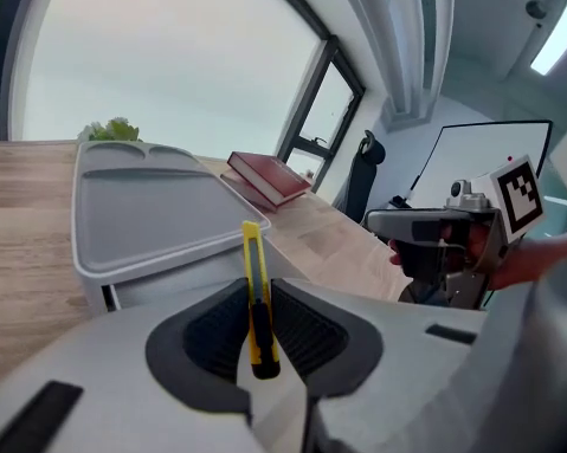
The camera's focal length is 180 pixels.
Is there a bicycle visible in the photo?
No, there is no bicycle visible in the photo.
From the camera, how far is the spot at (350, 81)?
134.5 centimetres
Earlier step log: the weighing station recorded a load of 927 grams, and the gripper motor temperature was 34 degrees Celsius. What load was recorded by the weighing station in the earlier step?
927 grams
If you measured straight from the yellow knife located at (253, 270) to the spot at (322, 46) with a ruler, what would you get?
155.0 centimetres
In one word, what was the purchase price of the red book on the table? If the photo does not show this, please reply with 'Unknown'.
Unknown
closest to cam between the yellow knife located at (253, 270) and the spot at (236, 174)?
the yellow knife located at (253, 270)
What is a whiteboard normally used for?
A whiteboard is normally used for writing or drawing with erasable markers.
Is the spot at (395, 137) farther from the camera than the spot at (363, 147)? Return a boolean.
true
